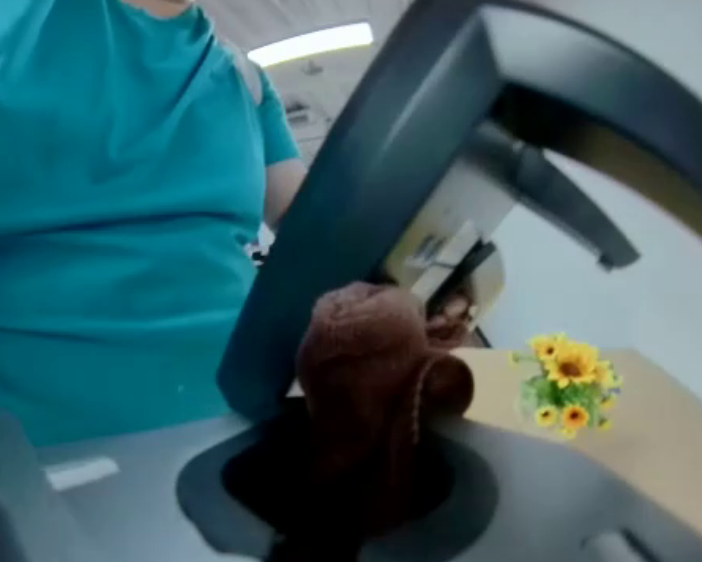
What depth does the camera see the point at 338,65 at?
Options: 1.78 m | 1.02 m
-> 1.78 m
Give the depth of the point at 524,264 relative to the camera.
Options: 0.76 m | 2.52 m | 0.41 m | 1.38 m
-> 1.38 m
Report the depth value at the point at 530,259.
Options: 2.78 m | 5.95 m | 1.30 m | 0.61 m
-> 1.30 m
How far is the point at 516,267 from me, looking through this camera?
Options: 0.87 m | 4.31 m | 2.53 m | 1.48 m
-> 1.48 m
Find the distance between the point at 522,251 and the point at 530,259.
Options: 0.44 m | 0.23 m | 0.12 m | 0.06 m
-> 0.12 m
Tell me the distance from the viewpoint to the point at 522,251.
Options: 6.50 m | 0.65 m | 1.40 m | 3.02 m
-> 1.40 m
Please give distance of the point at 513,248 from the point at 338,65.
Options: 1.02 m | 0.48 m | 2.19 m | 4.70 m
-> 2.19 m
